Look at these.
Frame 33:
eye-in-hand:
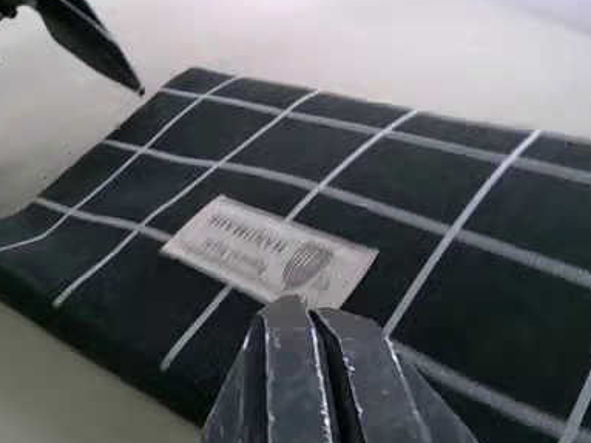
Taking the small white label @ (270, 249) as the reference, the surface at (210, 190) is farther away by 0.029 meters.
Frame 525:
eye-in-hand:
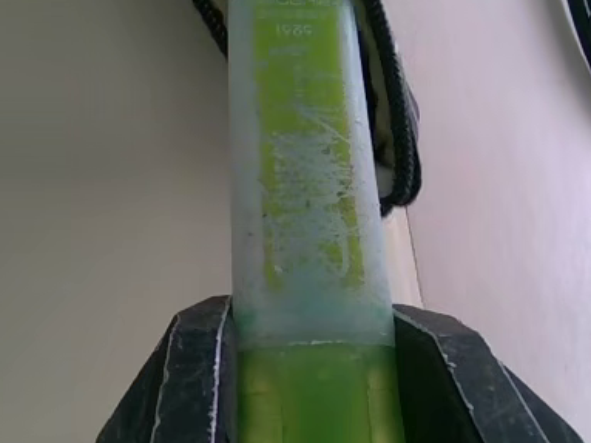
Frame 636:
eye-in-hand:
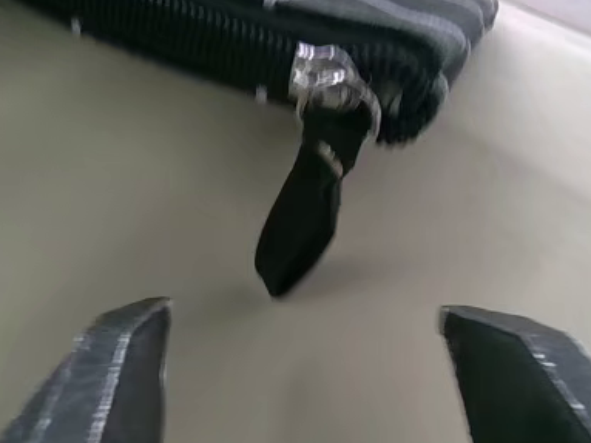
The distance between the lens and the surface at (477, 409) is 0.089 meters.
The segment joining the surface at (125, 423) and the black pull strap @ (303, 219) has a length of 0.063 meters.
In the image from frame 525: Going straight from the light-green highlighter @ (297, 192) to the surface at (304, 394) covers 0.030 meters.
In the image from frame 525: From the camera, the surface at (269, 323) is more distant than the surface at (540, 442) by 0.022 meters.
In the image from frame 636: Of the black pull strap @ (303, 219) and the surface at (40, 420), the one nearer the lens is the surface at (40, 420).
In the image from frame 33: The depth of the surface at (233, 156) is 0.228 meters.
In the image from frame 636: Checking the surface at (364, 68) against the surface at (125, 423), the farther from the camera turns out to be the surface at (364, 68).
